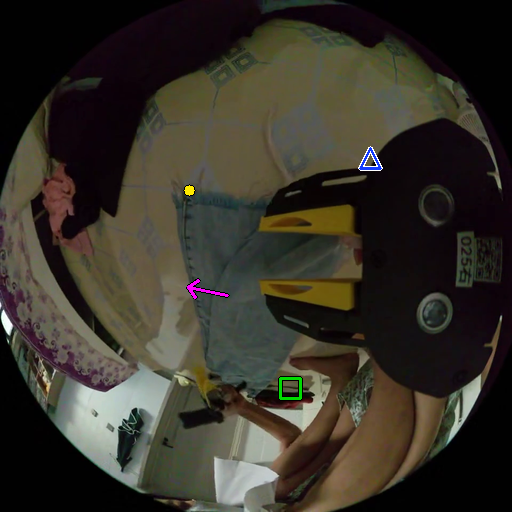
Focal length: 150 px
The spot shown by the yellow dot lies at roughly 26.1cm from the camera.
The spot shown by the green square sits 92.6cm from the camera.
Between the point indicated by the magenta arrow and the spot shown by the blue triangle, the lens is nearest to the spot shown by the blue triangle.
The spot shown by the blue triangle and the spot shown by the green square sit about 143.5cm from each other.
